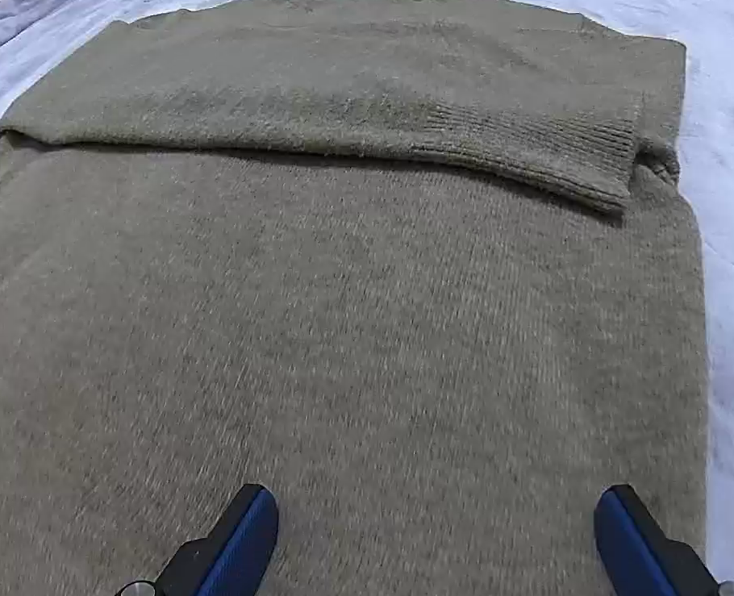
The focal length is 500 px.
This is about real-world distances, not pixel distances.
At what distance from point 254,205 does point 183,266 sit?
0.033 meters

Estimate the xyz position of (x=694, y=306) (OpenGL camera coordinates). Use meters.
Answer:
(0.095, 0.000, -0.123)

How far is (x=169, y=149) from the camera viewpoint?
20.0 centimetres

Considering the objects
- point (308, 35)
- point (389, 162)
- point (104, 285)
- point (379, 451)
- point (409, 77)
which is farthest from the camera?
point (308, 35)

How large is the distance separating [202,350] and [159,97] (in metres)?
0.159

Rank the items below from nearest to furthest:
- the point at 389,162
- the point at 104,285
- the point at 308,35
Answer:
the point at 104,285 → the point at 389,162 → the point at 308,35

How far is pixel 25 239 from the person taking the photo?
0.175 meters

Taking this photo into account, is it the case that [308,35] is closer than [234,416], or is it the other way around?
[234,416]

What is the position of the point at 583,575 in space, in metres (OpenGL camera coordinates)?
(0.044, -0.057, -0.084)

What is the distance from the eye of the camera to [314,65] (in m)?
0.225

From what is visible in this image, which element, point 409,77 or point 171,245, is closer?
point 171,245

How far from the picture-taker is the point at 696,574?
6.2cm

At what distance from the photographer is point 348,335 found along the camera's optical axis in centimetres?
12.9

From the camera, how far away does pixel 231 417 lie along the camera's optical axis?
0.116 m

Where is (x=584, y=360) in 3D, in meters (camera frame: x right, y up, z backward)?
(0.056, -0.015, -0.118)

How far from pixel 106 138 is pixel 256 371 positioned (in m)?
0.169

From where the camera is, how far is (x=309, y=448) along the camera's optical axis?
10.9 centimetres

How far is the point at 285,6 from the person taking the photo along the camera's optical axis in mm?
347

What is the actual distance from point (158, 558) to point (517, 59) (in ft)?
0.859

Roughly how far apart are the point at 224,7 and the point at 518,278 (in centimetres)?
37.5

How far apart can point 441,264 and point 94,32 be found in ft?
1.566

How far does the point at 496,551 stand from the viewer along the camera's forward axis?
0.090 metres

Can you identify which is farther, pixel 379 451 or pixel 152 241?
pixel 152 241
